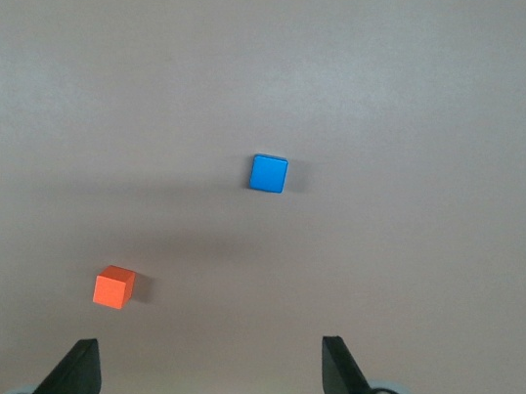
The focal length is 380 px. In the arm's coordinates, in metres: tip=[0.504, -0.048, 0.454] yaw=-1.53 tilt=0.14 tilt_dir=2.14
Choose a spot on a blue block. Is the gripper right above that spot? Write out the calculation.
Blue block: at (269, 170)
Going straight down, the gripper lands at: (260, 190)
Gap right in the picture ≈ 0.016 m
Gap up in the picture ≈ 0.035 m
Picture right, in the arm's axes = (cos(yaw), sin(yaw)) = (cos(-1.53), sin(-1.53)) = (0.041, -0.999)
Picture up, in the arm's axes = (-sin(yaw), cos(yaw)) = (0.999, 0.041)
Move = gap right * picture right + gap up * picture up = 0.016 * (0.041, -0.999) + 0.035 * (0.999, 0.041) = (0.036, -0.015) m
Target = tip + move = (0.504, -0.048) + (0.036, -0.015) = (0.540, -0.063) m
Distance to move = sqrt(0.036^2 + (-0.015)^2) = 0.039 m
Lined up (within 0.02 m)? 0.039 >= 0.02, so no
